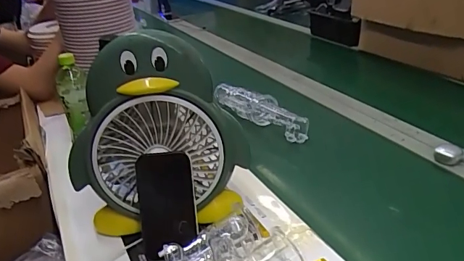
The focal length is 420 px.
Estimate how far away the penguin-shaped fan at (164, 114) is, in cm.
61.4
